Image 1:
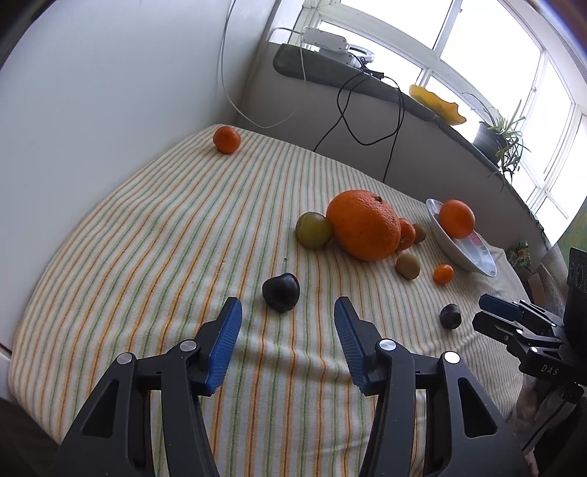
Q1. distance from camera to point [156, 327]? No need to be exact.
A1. 104 millimeters

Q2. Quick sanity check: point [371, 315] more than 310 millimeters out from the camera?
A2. no

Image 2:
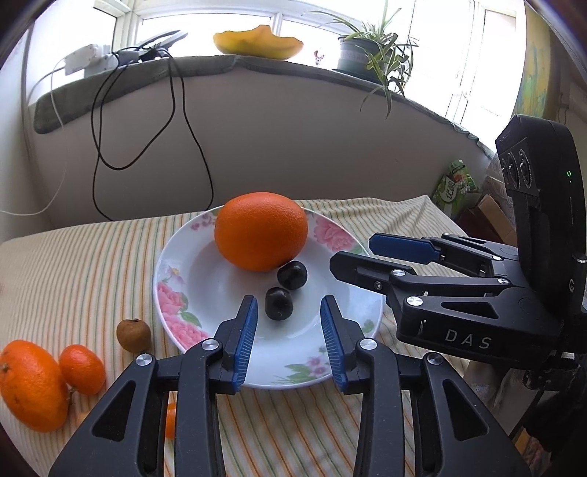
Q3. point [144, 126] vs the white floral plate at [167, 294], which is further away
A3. point [144, 126]

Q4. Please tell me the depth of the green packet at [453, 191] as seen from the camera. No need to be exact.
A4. 609 millimeters

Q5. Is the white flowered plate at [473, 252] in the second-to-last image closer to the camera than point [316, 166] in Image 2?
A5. yes

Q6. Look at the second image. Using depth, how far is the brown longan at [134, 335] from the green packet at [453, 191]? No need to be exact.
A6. 863 millimeters

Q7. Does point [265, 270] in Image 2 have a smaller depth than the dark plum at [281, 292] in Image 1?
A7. no

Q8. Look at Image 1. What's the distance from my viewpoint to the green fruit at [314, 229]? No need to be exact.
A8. 185 millimeters

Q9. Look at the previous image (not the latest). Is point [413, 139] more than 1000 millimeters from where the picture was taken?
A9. no

